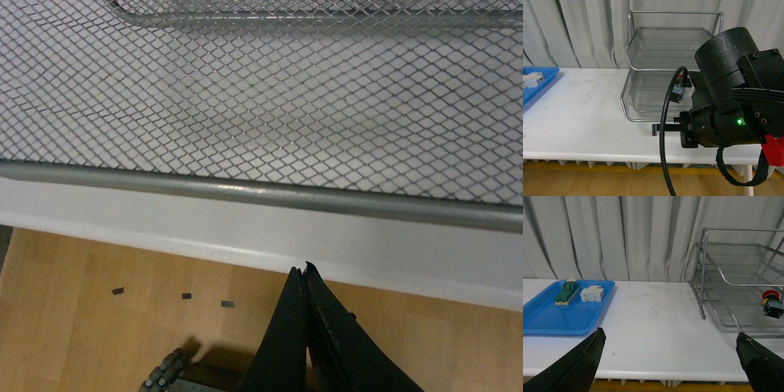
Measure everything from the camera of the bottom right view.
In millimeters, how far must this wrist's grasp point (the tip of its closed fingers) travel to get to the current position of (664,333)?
384

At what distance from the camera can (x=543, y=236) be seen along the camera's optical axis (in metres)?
0.63

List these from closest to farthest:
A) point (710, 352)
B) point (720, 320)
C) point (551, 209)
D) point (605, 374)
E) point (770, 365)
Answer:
1. point (770, 365)
2. point (605, 374)
3. point (710, 352)
4. point (720, 320)
5. point (551, 209)

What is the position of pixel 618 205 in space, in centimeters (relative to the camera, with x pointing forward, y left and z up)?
(56.8, 12.2, 32.1)

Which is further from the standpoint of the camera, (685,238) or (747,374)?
(685,238)

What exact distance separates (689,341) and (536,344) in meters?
0.41

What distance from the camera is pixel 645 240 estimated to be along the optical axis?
25.43 inches

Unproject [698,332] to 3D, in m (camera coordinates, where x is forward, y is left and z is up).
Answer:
(0.480, -0.133, -0.107)

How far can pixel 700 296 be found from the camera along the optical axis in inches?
22.19

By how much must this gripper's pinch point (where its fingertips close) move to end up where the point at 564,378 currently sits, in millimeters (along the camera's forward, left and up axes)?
(-38, 44, -11)

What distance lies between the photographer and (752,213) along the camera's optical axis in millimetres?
586

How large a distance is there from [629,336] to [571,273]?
1.499ft

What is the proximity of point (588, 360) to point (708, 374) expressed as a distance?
35.5 cm

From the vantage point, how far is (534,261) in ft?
2.25

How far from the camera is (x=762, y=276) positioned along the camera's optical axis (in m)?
0.70

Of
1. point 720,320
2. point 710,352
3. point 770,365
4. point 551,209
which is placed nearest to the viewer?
point 770,365

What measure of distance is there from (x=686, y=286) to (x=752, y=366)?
2.169ft

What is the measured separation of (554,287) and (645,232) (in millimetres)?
428

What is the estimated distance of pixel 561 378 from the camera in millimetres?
62

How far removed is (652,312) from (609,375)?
9.91 inches

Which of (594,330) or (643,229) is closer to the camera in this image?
(594,330)

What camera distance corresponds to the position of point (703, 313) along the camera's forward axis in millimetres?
550

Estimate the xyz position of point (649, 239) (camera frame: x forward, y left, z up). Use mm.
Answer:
(643, 16, 227)

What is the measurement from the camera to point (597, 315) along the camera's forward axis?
1.621 ft

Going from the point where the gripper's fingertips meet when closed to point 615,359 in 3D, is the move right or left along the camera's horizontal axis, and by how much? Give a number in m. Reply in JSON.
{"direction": "left", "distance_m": 0.103}

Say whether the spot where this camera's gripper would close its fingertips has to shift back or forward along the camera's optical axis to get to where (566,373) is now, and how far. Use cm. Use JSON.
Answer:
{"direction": "back", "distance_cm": 3.7}
